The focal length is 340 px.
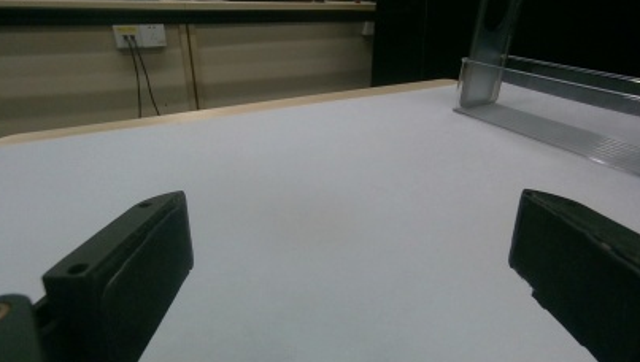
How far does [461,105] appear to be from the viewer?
48.6cm

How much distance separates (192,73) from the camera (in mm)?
1437

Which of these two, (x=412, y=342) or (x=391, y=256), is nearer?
(x=412, y=342)

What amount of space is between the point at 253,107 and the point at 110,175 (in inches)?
10.86

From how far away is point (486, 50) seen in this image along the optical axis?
1.528 feet

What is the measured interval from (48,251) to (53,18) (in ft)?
3.853

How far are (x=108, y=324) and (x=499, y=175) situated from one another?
1.131 ft

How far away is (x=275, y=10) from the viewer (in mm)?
1177

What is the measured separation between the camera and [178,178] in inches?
11.67

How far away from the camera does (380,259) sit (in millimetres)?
221

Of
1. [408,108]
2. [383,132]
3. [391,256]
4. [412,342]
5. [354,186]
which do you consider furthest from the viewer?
[408,108]

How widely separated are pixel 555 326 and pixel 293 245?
155 millimetres

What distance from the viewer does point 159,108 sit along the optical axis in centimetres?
142.1

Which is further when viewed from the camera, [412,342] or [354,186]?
[354,186]

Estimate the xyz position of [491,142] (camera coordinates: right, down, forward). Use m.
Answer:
(0.201, -0.046, 0.404)

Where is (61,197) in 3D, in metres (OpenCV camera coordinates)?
(-0.202, 0.013, 0.263)

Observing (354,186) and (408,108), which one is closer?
(354,186)

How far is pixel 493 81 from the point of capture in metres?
0.480

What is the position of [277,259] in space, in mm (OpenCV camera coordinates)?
(-27, 50, 217)

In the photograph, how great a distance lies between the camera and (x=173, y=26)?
51.53 inches

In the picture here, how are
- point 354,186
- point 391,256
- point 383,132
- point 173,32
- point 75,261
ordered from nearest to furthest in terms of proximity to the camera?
point 75,261, point 391,256, point 354,186, point 383,132, point 173,32

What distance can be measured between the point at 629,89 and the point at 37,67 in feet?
5.000

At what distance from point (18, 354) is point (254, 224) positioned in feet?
0.660
